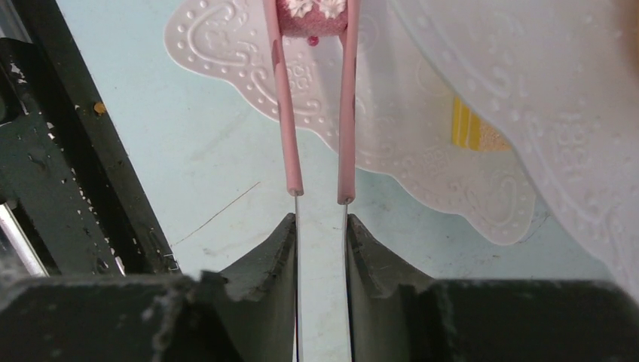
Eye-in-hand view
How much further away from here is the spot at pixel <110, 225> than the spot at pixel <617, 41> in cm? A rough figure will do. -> 14 centimeters
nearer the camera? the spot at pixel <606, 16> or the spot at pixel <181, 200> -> the spot at pixel <606, 16>
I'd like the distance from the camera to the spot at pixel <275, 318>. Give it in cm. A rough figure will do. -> 8 centimeters
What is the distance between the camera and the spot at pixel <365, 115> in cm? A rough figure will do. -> 20 centimeters
